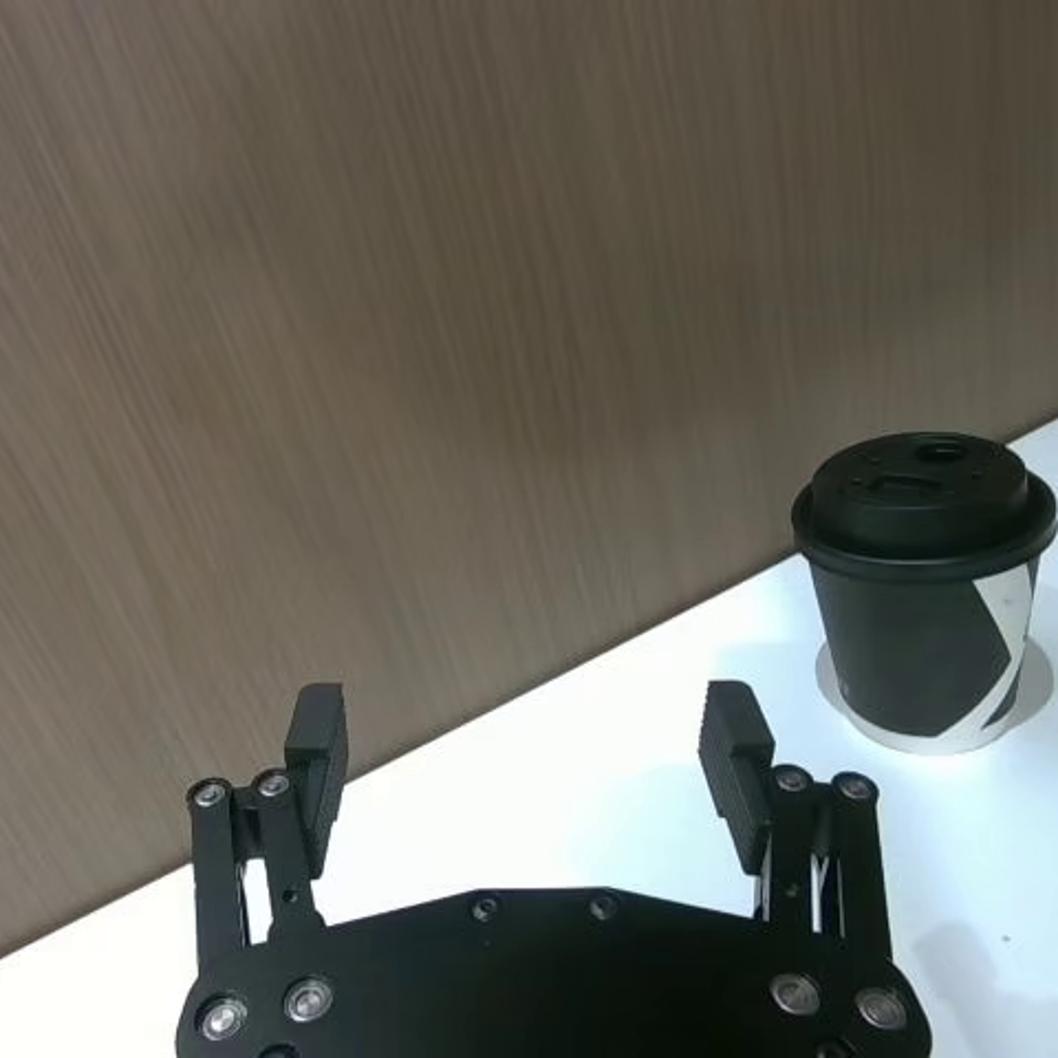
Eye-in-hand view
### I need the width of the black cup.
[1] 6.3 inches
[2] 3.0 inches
[2]

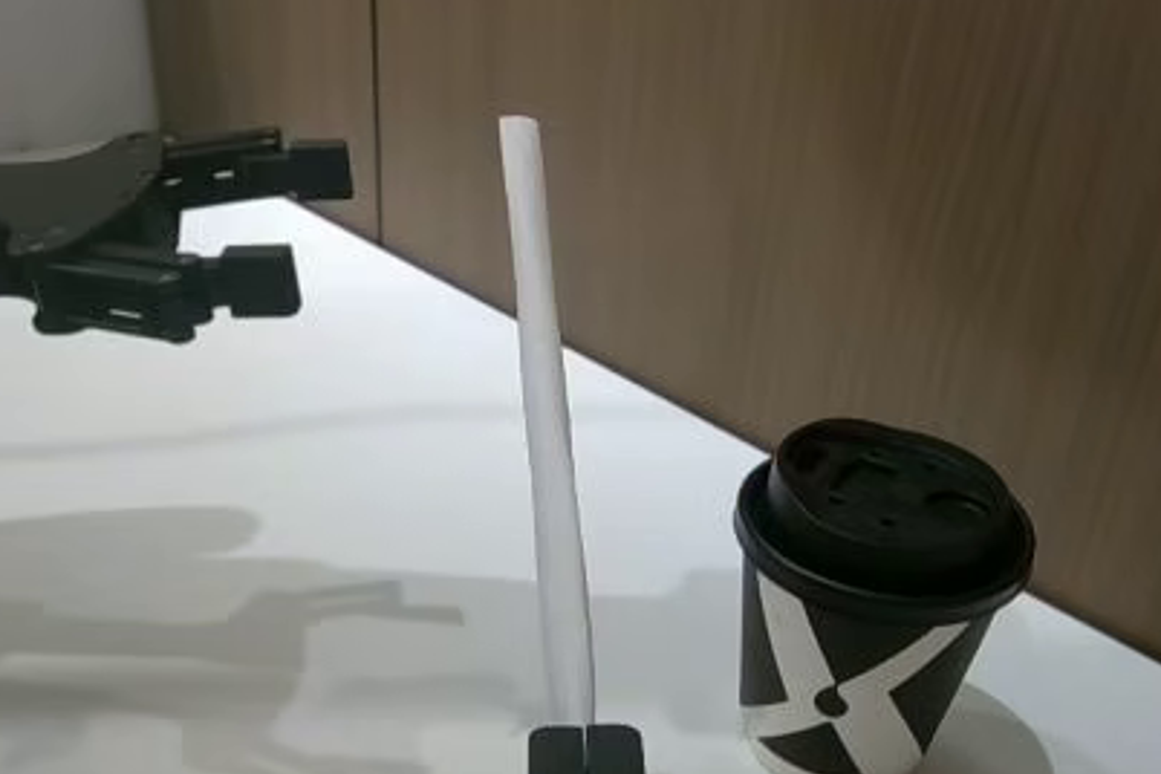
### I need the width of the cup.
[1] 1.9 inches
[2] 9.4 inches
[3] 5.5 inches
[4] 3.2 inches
[4]

